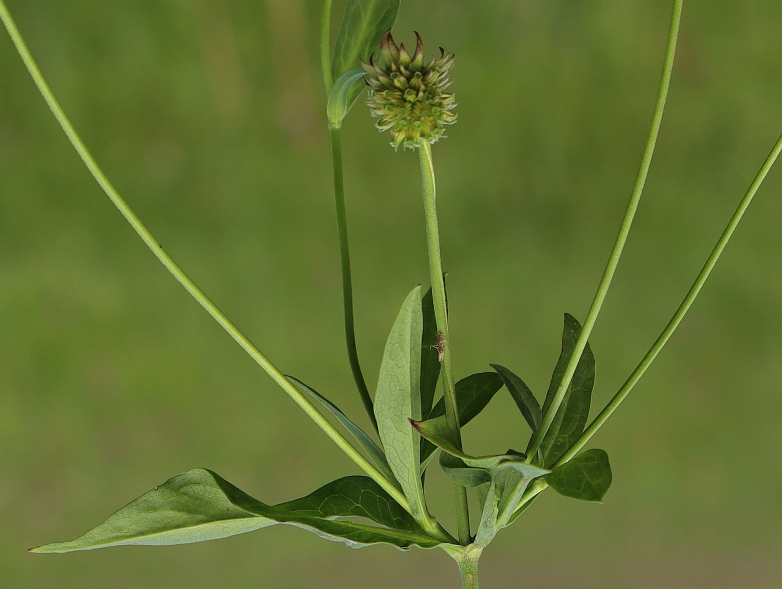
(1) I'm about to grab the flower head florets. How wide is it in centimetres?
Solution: 1
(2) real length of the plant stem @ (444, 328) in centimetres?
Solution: 5
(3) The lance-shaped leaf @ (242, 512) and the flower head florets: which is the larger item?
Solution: lance-shaped leaf
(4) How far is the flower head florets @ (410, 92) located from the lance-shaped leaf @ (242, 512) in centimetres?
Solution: 6
